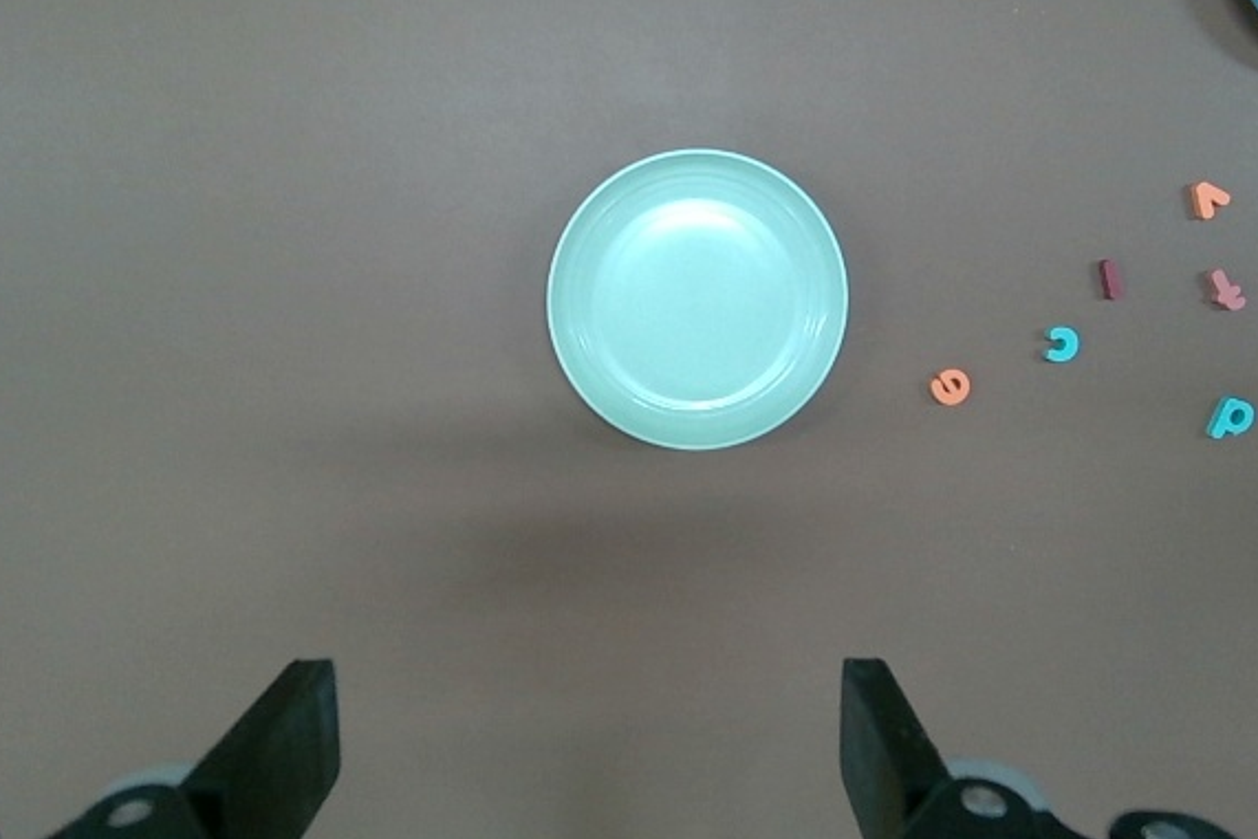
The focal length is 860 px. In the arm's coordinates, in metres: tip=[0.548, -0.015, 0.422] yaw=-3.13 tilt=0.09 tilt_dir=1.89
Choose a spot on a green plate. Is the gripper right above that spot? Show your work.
Green plate: at (699, 289)
Going straight down, the gripper lands at: (614, 342)
Error right in the image ≈ 0.058 m
Error up in the image ≈ 0.033 m
Image right, in the arm's axes = (cos(yaw), sin(yaw)) = (cos(-3.13), sin(-3.13)) = (-1.000, -0.012)
Image up, in the arm's axes = (-sin(yaw), cos(yaw)) = (0.012, -1.000)
Move = error right × image right + error up × image up = 0.058 × (-1.000, -0.012) + 0.033 × (0.012, -1.000) = (-0.058, -0.034) m
New position = tip + move = (0.548, -0.015) + (-0.058, -0.034) = (0.490, -0.049) m
Length of the move = √((-0.058)² + (-0.034)²) = 0.067 m
Lined up (within 0.02 m)? 0.067 ≥ 0.02, so no
